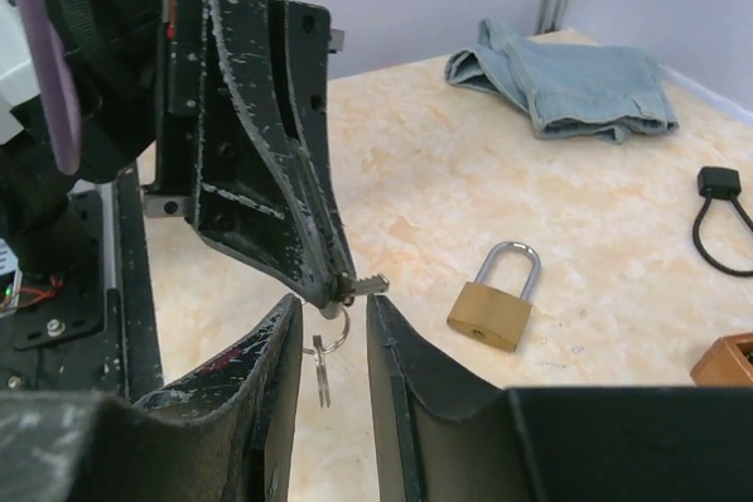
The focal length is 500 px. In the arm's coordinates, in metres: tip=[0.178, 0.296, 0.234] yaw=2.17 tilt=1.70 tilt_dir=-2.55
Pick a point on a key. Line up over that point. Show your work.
Key: pixel (371, 283)
Spot straight below the gripper: below the image
Offset right in the image ~ 0.011 m
Offset up in the image ~ 0.011 m
Image right, in the arm's axes = (cos(yaw), sin(yaw)) = (cos(2.17), sin(2.17)) = (-0.564, 0.826)
Image up, in the arm's axes = (-sin(yaw), cos(yaw)) = (-0.826, -0.564)
Move = offset right * image right + offset up * image up = 0.011 * (-0.564, 0.826) + 0.011 * (-0.826, -0.564) = (-0.015, 0.003) m
New position = tip + move = (0.178, 0.296) + (-0.015, 0.003) = (0.163, 0.299) m
Length of the move = sqrt((-0.015)**2 + 0.003**2) = 0.015 m
Lined up to begin with (within 0.02 m)? 0.015 < 0.02, so yes
